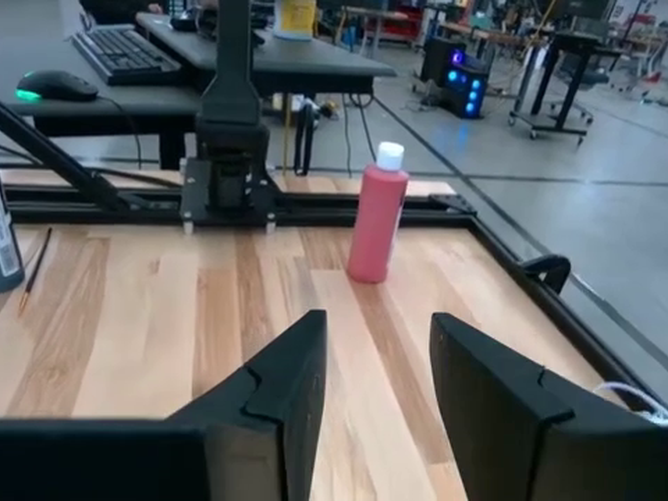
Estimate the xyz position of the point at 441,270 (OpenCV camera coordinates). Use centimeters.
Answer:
(14.3, 2.7, 60.0)

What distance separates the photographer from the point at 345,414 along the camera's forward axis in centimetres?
38.1

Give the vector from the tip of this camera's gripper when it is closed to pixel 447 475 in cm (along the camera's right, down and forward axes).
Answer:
(7.6, 15.3, 23.4)

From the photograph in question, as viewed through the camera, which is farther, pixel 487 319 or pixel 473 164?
pixel 473 164

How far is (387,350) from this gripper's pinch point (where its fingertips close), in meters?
0.357

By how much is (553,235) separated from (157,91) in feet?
8.423

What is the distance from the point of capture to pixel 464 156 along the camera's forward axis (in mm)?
3882

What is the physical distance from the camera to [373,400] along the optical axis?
39.8cm

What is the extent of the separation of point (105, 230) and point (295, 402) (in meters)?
0.581

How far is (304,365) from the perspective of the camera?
0.076 m

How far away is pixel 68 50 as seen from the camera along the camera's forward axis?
1.085m

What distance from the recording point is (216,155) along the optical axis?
22.64 inches

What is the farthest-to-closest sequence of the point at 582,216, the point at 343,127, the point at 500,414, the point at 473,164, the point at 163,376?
the point at 343,127
the point at 473,164
the point at 582,216
the point at 163,376
the point at 500,414

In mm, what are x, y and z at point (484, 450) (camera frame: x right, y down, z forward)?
(26, 34, 76)

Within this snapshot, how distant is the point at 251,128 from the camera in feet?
1.796

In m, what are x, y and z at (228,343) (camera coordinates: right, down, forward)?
(-0.101, 0.089, 0.432)

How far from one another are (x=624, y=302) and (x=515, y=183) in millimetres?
1467

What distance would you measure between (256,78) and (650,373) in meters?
1.920

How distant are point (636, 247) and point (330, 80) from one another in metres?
2.669

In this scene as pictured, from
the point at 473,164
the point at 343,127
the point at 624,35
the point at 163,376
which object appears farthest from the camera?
the point at 624,35

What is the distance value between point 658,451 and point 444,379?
0.054 m

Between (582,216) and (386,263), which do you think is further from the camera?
(582,216)

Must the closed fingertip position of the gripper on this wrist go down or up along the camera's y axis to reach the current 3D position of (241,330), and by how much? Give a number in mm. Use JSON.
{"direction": "down", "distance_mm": 61}

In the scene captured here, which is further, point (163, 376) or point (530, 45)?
point (530, 45)

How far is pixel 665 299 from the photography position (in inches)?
91.84

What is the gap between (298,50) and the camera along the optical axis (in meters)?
1.089

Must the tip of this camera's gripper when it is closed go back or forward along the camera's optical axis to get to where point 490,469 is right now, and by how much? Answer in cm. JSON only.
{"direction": "back", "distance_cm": 3.5}
